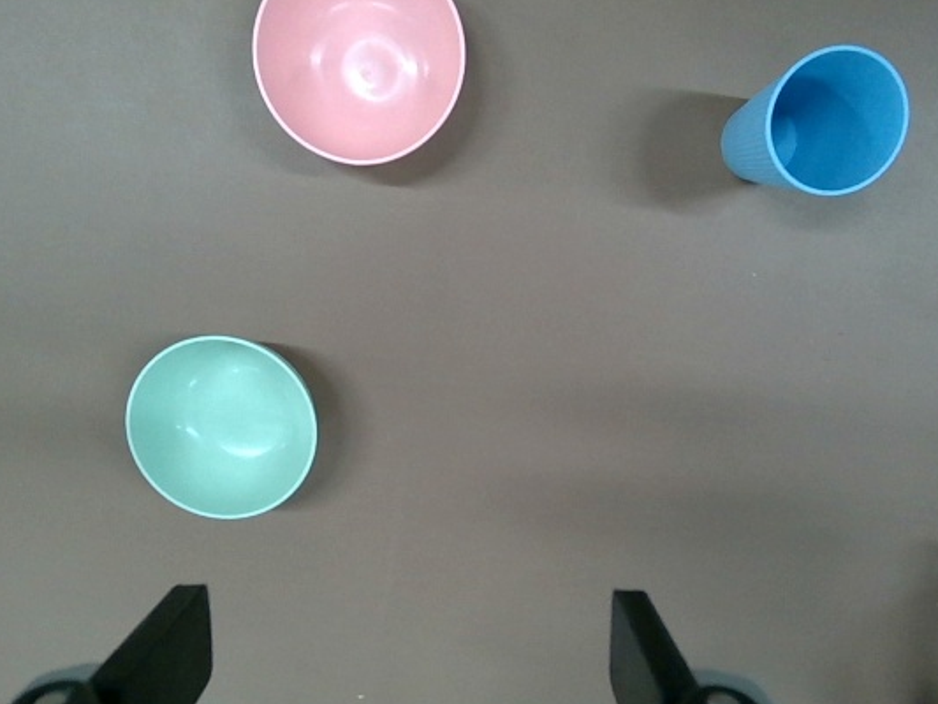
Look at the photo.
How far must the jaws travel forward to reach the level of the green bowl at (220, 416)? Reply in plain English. Approx. 36.4 cm.
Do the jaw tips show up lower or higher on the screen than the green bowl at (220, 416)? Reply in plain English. In the photo, the jaw tips appear lower than the green bowl at (220, 416).
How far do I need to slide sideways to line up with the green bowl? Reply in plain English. Roughly 17.3 cm left for the green bowl.
